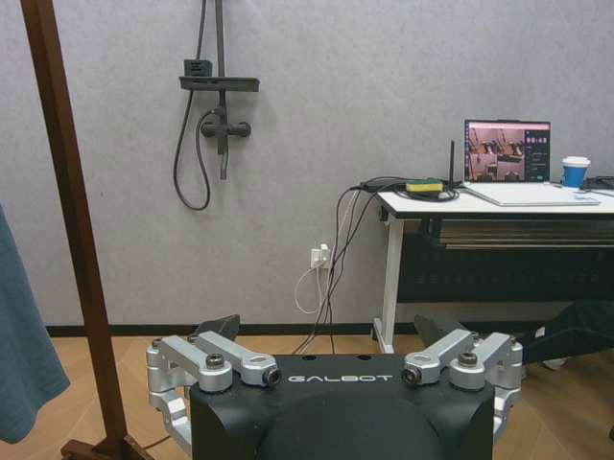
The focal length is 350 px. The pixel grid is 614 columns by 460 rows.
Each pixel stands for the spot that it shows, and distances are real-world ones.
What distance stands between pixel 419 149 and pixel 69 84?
52.94 inches

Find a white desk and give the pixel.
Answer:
(436, 206)

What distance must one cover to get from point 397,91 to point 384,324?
91.9cm

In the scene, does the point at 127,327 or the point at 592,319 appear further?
the point at 127,327

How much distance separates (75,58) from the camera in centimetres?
122.6

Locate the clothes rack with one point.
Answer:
[72,230]

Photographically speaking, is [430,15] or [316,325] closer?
[430,15]

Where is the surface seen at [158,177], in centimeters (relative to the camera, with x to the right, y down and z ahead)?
(-56.2, -19.2, 137.5)

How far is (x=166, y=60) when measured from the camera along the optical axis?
4.082 ft

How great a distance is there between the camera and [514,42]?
1.301 meters

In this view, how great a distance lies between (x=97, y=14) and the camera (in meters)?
1.185

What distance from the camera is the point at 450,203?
106.2 centimetres

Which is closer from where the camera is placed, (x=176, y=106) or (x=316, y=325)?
(x=176, y=106)

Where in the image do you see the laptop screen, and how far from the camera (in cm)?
[507, 150], 123.8 cm

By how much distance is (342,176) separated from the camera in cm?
140.5

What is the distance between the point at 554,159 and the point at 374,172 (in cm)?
76.1

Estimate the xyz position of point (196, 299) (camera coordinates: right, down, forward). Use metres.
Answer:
(-0.465, 0.330, 1.549)

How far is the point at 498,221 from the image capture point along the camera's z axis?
1219 mm

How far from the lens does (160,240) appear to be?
4.783 ft

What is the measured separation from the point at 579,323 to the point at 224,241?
48.98 inches
